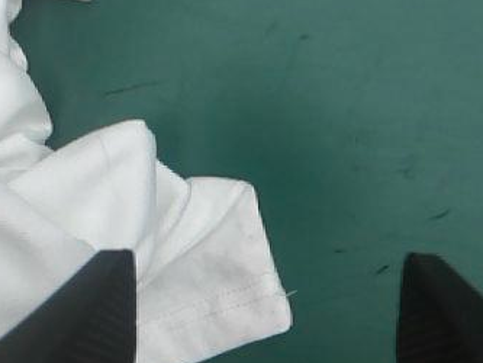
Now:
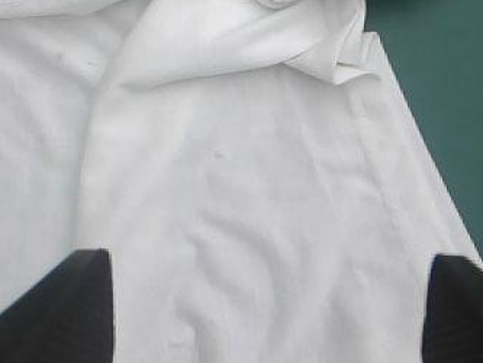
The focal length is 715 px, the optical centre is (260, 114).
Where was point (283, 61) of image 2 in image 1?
out of view
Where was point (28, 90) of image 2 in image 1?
out of view
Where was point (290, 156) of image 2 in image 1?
out of view
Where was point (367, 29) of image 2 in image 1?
out of view
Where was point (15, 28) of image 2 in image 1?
out of view
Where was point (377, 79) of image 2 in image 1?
out of view
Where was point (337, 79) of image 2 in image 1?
out of view
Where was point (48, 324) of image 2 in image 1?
on the gripper
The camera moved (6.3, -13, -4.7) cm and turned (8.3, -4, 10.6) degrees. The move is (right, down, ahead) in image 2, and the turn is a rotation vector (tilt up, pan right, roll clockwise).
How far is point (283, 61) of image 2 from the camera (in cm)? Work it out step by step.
Same point in image 1: out of view, so can't triangulate
Depth ≈ 34.7 cm
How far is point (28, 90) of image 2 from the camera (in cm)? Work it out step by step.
Same point in image 1: out of view, so can't triangulate
Depth ≈ 35.8 cm
